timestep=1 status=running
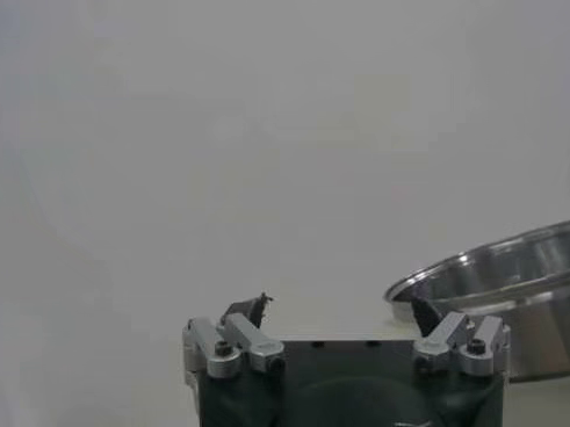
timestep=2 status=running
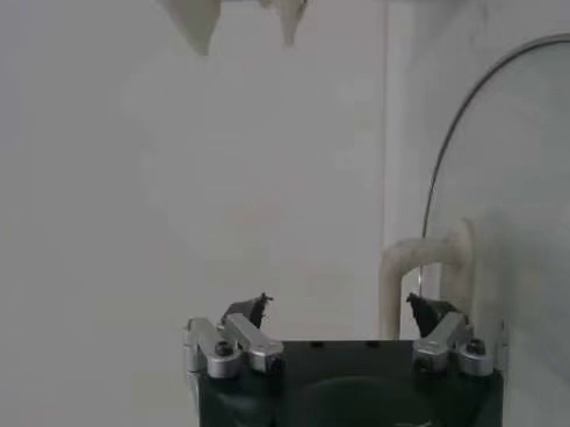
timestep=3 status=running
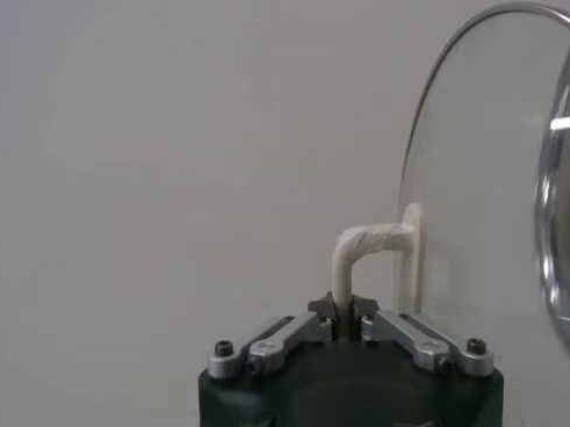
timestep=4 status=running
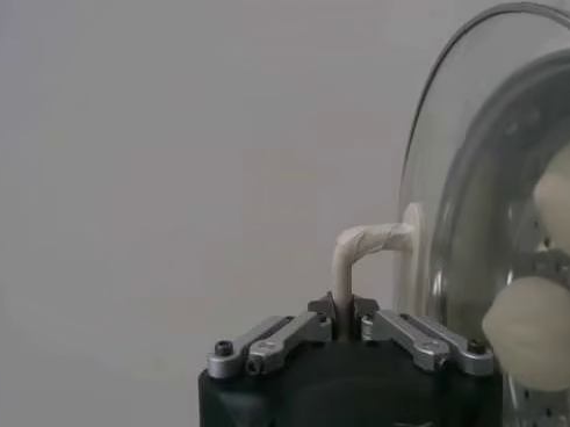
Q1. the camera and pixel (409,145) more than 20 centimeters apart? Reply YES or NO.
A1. YES

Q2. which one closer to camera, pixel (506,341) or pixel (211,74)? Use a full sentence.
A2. Out of pixel (506,341) and pixel (211,74), closest to the camera is pixel (506,341).

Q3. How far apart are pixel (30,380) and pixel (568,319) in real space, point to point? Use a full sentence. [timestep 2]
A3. The 3D distance between pixel (30,380) and pixel (568,319) comes to 63.9 centimeters.

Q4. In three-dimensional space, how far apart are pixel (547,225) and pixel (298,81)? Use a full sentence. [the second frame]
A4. Measured point to point, pixel (547,225) and pixel (298,81) are 42.6 centimeters apart.

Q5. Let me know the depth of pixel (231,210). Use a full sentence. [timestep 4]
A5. The z-distance from the camera to pixel (231,210) is 50.4 centimeters.

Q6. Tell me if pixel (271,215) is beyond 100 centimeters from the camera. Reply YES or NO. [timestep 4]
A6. NO

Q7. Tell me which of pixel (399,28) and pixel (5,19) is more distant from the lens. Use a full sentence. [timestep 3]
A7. Ranking pixel (399,28) and pixel (5,19) by depth, the farther comes out as pixel (5,19).

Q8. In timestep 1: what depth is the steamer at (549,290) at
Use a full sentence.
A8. The depth of the steamer at (549,290) is 27.3 centimeters.

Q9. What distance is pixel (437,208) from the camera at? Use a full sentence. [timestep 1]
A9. In camera coordinates, pixel (437,208) has a depth of 70.8 centimeters.

